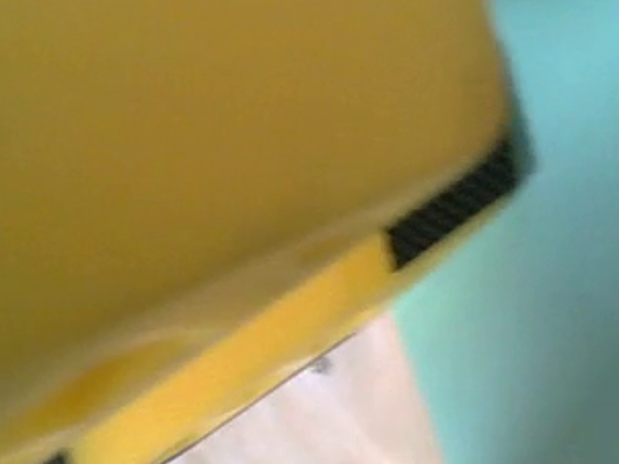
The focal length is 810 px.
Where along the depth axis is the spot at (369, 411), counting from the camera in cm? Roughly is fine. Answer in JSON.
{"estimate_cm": 12}

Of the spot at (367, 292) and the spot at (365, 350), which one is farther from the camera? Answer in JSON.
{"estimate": "spot at (365, 350)"}

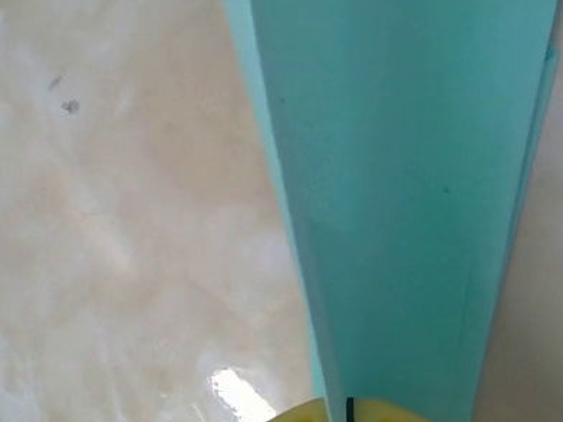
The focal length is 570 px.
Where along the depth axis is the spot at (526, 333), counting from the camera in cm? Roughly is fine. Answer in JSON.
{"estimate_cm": 9}

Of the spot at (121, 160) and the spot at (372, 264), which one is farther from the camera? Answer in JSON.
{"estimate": "spot at (121, 160)"}

